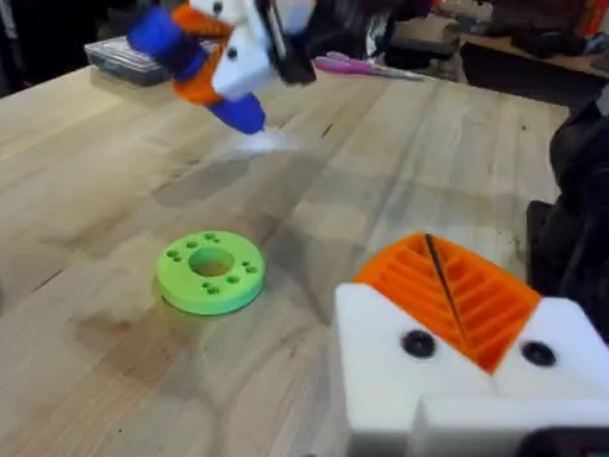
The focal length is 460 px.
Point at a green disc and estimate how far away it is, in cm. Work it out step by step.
Pixel: (209, 264)
Edge pixels: (156, 272), (264, 272)
Apparent span = 264 - 156 = 108 px
Physical span ≈ 8.6 cm
Depth = focal length × physical span / apparent span = 460 × 8.6 / 108 = 36.6 cm
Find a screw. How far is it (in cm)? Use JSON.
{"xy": [418, 343], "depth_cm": 11.5}
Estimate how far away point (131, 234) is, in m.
0.436
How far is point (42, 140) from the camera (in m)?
0.555
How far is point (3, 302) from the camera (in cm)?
35.6
